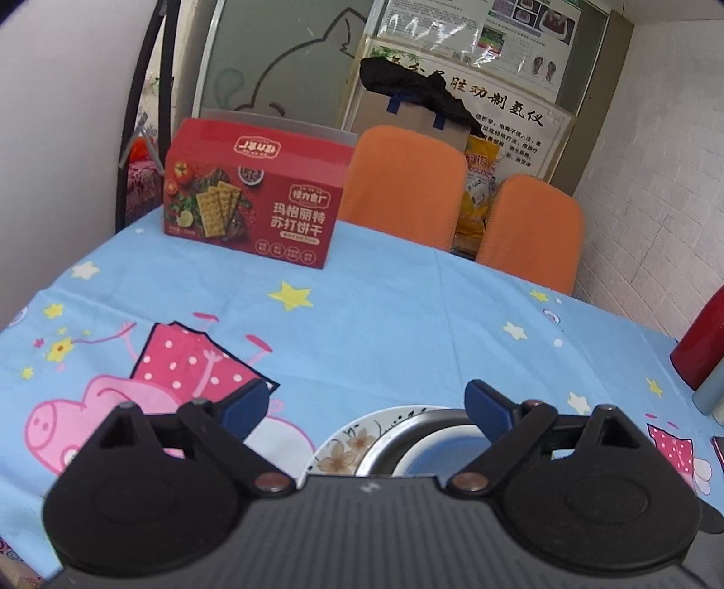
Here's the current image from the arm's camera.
Compute the depth of the surface at x=368, y=246 in camera coordinates. Use a full sentence. -> Relative to the camera, the surface at x=368, y=246 sits at a depth of 50.7 cm.
Compute the depth of the surface at x=599, y=95 in camera coordinates. Use a full sentence. -> Relative to the camera, the surface at x=599, y=95 sits at a depth of 102.0 cm.
Compute the depth of the surface at x=326, y=98 in camera coordinates. Use a full sentence. -> Relative to the camera, the surface at x=326, y=98 sits at a depth of 124.5 cm.
Compute the depth of the surface at x=598, y=190 in camera coordinates. Use a full sentence. -> Relative to the camera, the surface at x=598, y=190 sits at a depth of 110.8 cm.
